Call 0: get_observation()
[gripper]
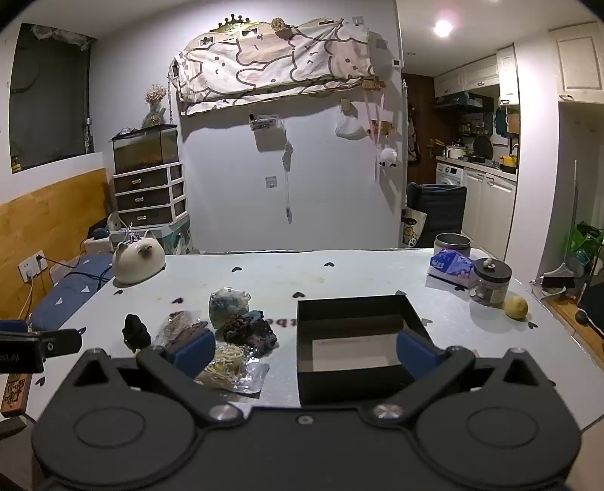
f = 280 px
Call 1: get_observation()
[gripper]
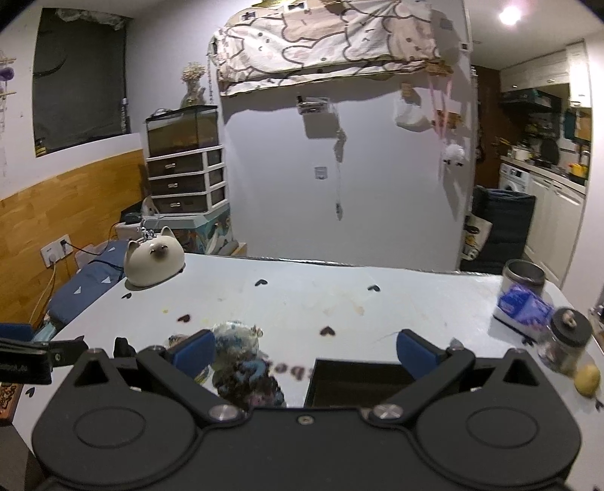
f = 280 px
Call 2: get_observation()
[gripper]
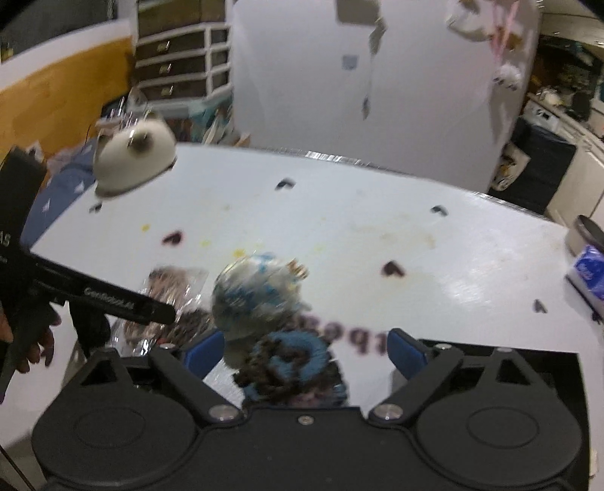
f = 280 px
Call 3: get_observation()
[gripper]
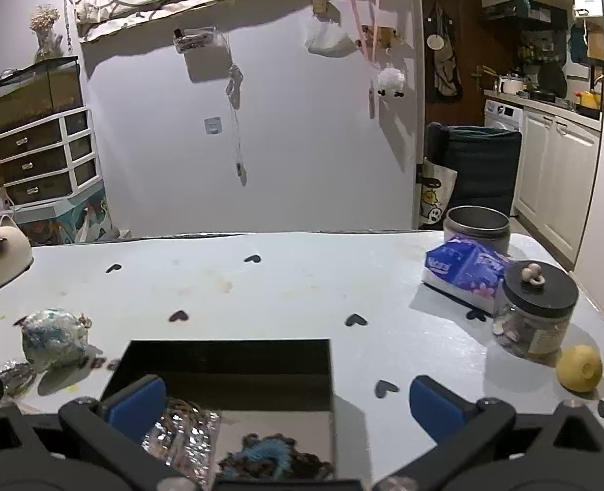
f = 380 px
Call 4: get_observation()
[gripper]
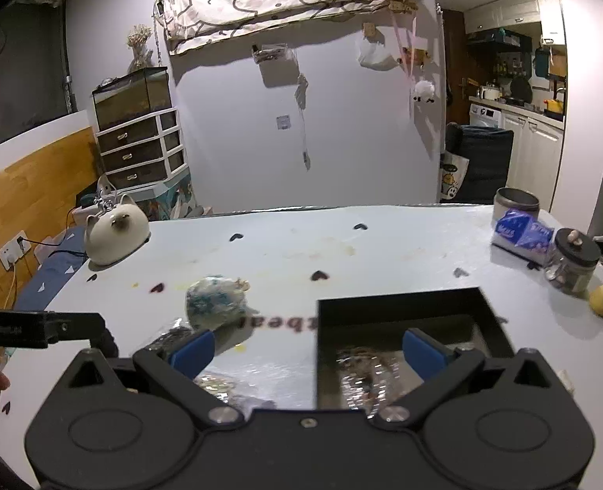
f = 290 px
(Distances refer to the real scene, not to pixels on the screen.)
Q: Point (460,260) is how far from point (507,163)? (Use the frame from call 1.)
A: about 208.6 centimeters
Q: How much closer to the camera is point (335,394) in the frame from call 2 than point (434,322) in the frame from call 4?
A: 10.9 centimeters
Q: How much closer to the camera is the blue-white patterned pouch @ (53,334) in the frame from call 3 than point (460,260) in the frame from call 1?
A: 91.3 centimeters
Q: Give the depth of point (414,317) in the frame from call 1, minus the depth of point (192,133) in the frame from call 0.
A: -75.7 centimeters
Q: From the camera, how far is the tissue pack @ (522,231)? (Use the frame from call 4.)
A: about 42.7 centimeters
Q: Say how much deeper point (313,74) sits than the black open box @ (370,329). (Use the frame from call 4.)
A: about 69.9 centimeters
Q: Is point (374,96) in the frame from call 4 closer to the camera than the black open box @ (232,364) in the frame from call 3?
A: no
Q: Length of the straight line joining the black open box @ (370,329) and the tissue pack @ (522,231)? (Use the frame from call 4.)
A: about 36.1 centimeters
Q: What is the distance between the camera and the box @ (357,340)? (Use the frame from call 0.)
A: about 48.9 centimeters
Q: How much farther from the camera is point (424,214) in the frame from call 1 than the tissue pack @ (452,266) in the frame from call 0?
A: 54.8 centimeters
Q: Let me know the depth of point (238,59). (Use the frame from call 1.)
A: about 100.3 centimeters
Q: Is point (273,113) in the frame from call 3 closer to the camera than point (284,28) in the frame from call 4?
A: no
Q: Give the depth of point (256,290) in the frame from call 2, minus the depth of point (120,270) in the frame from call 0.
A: -45.6 centimeters
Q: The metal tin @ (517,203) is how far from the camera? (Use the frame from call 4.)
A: about 48.6 centimeters
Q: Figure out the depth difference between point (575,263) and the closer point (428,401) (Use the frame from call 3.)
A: about 163.0 centimeters
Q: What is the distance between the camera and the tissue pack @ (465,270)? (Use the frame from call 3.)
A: about 46.8 centimeters
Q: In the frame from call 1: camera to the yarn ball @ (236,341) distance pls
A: about 39.9 centimeters
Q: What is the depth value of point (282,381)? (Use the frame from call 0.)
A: about 41.4 centimeters
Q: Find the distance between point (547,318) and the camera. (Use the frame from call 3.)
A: about 34.5 centimeters
